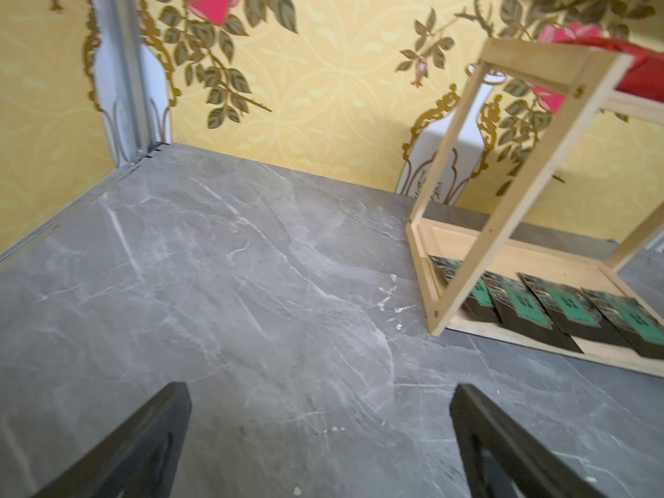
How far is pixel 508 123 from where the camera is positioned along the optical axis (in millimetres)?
485

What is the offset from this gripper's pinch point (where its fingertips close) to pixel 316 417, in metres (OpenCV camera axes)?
(-0.006, 0.067, 0.110)

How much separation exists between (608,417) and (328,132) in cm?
46.9

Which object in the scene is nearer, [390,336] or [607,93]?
[607,93]

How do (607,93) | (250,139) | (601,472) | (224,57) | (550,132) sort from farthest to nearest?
(250,139) → (224,57) → (601,472) → (550,132) → (607,93)

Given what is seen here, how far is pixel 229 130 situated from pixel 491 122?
1.477 ft

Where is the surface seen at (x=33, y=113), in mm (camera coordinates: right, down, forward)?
(-333, -141, 285)

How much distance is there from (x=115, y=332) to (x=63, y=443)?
2.85 inches

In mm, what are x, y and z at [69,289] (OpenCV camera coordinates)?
(-231, 33, 231)

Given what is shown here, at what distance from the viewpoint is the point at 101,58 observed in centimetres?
36.4

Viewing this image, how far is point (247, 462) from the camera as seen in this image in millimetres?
176

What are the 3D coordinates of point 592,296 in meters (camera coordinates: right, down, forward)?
(0.317, 0.054, 0.362)

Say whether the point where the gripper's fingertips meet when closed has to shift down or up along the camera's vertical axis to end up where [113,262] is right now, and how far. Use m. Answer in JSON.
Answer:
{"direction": "up", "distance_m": 0.036}

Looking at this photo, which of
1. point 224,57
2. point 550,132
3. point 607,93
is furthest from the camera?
point 224,57

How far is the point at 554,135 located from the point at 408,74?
316 mm

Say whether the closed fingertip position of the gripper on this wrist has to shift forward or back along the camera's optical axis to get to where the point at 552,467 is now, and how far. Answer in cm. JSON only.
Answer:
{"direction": "back", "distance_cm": 3.0}

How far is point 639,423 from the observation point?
272 mm

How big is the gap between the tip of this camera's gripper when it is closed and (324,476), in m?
0.123

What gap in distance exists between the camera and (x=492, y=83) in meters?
0.448

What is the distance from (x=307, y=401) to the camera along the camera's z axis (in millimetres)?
213

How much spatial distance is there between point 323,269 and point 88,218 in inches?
10.72

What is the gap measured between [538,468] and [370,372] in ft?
0.610

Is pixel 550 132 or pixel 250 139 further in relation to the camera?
pixel 250 139

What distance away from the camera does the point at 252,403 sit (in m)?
0.202

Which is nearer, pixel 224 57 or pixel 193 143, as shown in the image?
pixel 224 57

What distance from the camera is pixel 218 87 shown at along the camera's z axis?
436 millimetres

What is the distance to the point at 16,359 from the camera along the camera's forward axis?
0.602 feet
